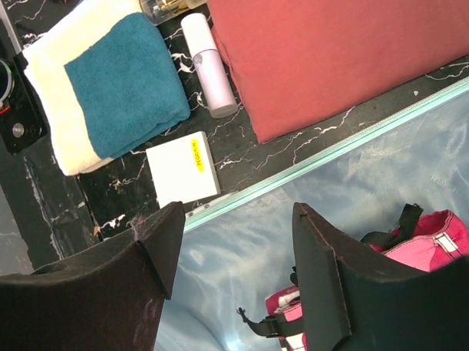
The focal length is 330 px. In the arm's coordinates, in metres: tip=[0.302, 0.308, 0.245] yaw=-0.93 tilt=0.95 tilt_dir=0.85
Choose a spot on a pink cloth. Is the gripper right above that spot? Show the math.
Pink cloth: pixel (323, 44)
Where the gripper would land: (298, 195)
Offset right in the image ≈ 0.030 m
Offset up in the image ≈ 0.156 m
Image right, in the arm's axes = (cos(yaw), sin(yaw)) = (cos(-0.93), sin(-0.93)) = (0.598, -0.802)
Image up, in the arm's axes = (-sin(yaw), cos(yaw)) = (0.802, 0.598)
Move = offset right * image right + offset up * image up = 0.030 * (0.598, -0.802) + 0.156 * (0.802, 0.598) = (0.143, 0.069) m
New position = tip + move = (0.302, 0.308) + (0.143, 0.069) = (0.445, 0.377) m
Length of the move = sqrt(0.143^2 + 0.069^2) = 0.159 m
Lined up (within 0.02 m)? 0.159 >= 0.02, so no
